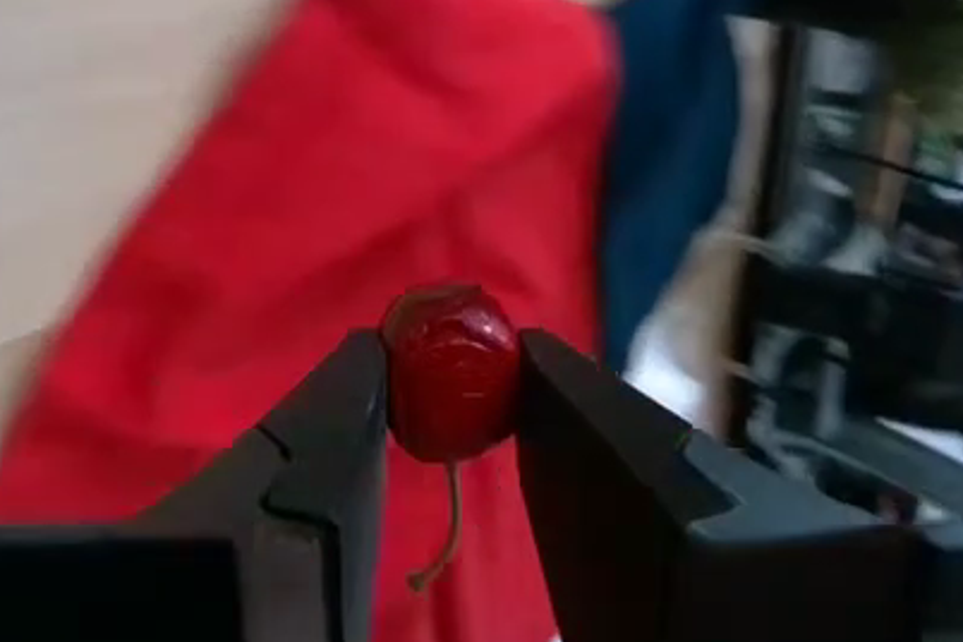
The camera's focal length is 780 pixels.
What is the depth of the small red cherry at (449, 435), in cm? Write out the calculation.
Real span ≈ 1.4 cm
Edges: (400, 440), (510, 430)
Span in pixels = √((510 - 400)² + (440 - 430)²) = 110 px
Depth = focal length × real span / span in pixels = 780 × 1.4 / 110 = 9.9 cm
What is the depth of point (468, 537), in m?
0.300
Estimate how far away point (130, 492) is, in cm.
18.2
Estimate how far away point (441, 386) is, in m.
0.099
